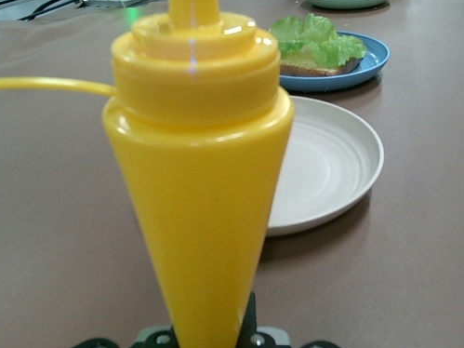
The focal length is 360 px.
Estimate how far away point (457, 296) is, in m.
0.209
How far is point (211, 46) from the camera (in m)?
0.069
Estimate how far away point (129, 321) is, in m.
0.204
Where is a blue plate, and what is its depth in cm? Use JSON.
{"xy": [324, 81], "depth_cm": 41.7}
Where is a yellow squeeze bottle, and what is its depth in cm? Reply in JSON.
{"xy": [198, 115], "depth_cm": 7.1}
